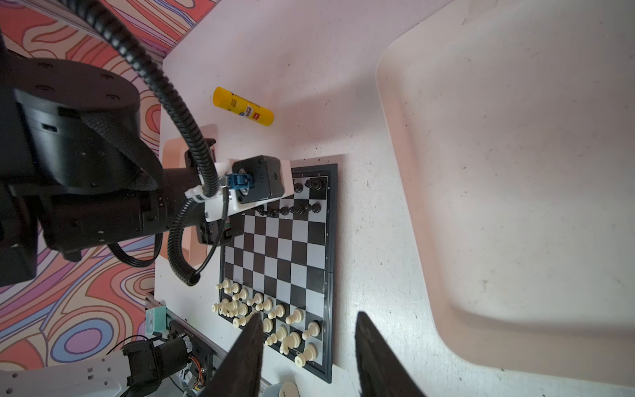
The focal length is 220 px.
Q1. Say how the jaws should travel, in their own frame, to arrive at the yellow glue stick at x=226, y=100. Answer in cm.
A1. left by 10.8 centimeters, up by 6.2 centimeters, forward by 27.6 centimeters

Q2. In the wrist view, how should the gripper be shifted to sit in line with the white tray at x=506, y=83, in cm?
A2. right by 17.6 centimeters, up by 8.4 centimeters

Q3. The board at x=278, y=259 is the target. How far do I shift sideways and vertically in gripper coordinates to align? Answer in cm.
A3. left by 3.7 centimeters, down by 13.6 centimeters

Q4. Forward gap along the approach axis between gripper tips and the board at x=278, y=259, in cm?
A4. ~19.3 centimeters

